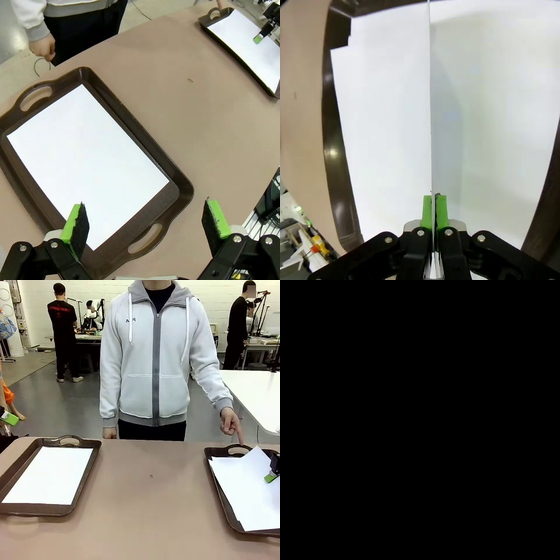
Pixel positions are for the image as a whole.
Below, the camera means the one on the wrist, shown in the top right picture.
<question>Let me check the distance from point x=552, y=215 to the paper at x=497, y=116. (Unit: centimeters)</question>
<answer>7.8 cm.</answer>
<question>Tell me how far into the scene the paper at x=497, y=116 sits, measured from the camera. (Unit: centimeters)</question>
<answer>13.0 cm.</answer>
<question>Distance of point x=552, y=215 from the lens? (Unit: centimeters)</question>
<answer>11.5 cm.</answer>
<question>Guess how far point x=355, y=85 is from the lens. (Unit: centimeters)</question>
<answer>22.0 cm.</answer>
